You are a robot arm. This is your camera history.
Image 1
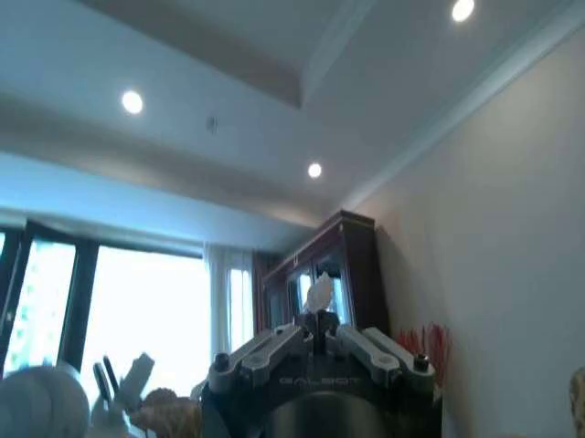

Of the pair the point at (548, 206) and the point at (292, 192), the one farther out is the point at (292, 192).
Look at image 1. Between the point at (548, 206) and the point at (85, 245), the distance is 4.0 meters.
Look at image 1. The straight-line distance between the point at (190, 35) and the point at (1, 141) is 1.5 meters.
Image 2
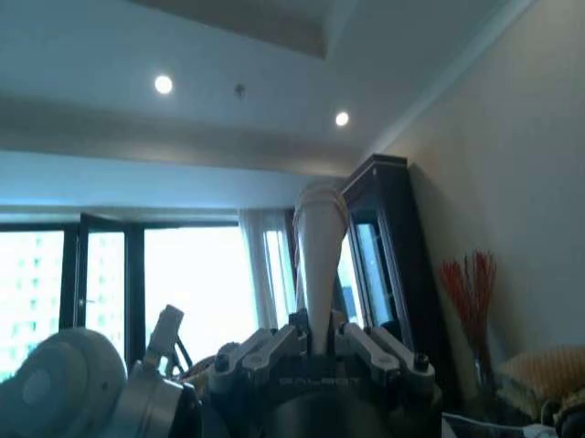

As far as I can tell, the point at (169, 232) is 3.6 meters from the camera.
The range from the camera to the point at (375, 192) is 2.6 meters.
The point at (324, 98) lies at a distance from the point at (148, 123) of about 1.5 meters.
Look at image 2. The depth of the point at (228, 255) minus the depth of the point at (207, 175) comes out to 1.0 meters.
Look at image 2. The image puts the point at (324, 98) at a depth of 2.6 meters.
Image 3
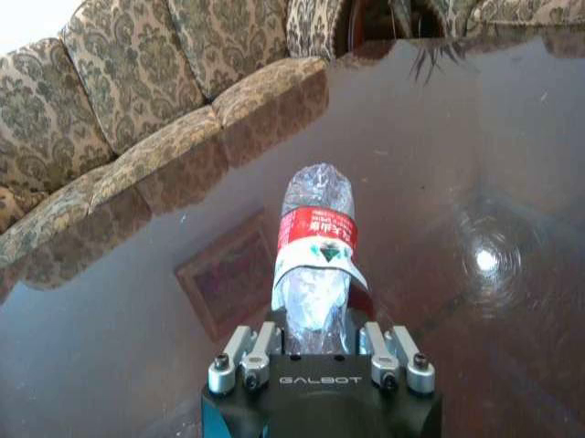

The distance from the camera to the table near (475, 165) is 0.3 meters.
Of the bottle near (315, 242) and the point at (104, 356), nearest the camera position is the bottle near (315, 242).
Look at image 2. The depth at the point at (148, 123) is 2.5 meters.
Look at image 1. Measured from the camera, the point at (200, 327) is 3.6 meters away.
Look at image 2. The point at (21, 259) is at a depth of 3.0 meters.
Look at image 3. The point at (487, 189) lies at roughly 0.3 meters from the camera.
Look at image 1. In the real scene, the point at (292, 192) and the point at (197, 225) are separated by 1.1 meters, point to point.
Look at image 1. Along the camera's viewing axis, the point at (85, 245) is 3.2 meters out.
